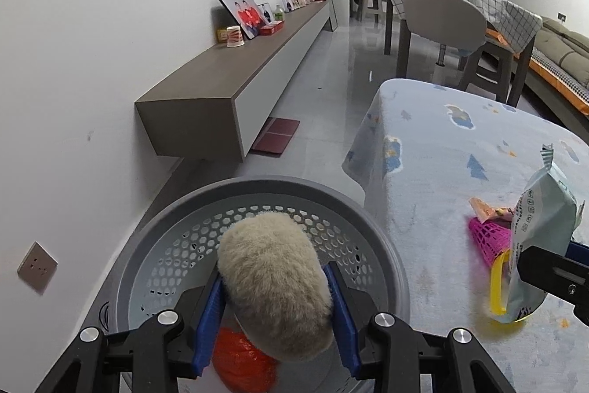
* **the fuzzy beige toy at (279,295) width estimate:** 3.7 cm
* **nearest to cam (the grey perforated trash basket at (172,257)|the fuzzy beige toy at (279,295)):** The fuzzy beige toy
